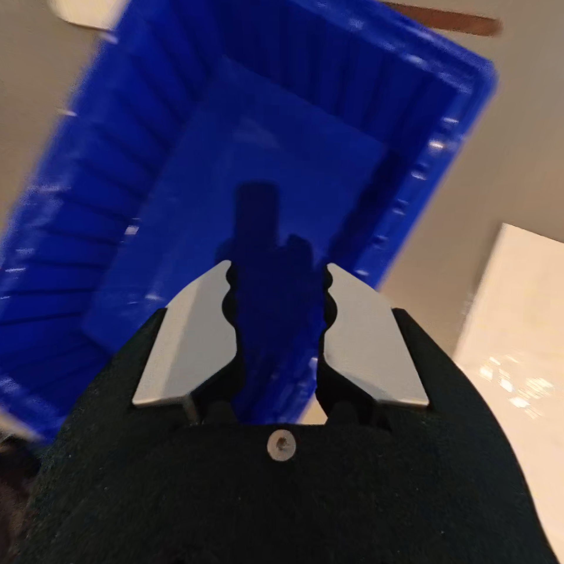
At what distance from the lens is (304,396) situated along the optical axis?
18.5cm

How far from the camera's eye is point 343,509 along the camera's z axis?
0.04 m

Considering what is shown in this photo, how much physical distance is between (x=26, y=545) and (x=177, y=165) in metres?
0.32

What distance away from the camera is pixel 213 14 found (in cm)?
23.0

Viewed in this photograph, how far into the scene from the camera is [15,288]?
0.21 meters

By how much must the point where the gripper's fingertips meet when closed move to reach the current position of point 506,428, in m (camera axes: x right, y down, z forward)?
(0.248, 0.171, 0.118)

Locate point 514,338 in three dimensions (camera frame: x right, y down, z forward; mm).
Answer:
(257, 62, 261)

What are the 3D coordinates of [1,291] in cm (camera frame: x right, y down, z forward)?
(-23.8, 0.8, 20.0)

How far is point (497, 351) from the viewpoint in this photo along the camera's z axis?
0.862ft

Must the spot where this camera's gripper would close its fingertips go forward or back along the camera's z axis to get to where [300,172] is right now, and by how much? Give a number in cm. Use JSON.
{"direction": "forward", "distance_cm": 13.1}

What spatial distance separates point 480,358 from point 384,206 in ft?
0.69

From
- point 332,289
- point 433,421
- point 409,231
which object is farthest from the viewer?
point 409,231

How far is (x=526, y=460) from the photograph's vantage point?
0.26 m

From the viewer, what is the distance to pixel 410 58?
180mm

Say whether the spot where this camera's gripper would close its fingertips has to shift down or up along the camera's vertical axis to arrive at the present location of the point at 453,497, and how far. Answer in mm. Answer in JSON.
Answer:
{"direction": "down", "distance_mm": 48}

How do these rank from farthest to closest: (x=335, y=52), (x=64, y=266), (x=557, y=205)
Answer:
1. (x=557, y=205)
2. (x=64, y=266)
3. (x=335, y=52)

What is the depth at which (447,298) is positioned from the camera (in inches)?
10.51

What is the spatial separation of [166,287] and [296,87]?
270mm

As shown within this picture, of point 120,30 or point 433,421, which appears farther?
point 120,30

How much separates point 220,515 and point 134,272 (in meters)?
0.31

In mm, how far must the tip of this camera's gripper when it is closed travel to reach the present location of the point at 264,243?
141

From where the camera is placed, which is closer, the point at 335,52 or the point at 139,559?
the point at 139,559

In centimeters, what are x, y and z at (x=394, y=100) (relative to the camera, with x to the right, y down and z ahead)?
(10.2, -16.6, 21.5)

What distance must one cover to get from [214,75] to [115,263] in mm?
252

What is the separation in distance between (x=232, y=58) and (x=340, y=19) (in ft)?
0.48

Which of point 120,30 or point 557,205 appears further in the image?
point 557,205

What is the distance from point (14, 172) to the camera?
0.29 metres
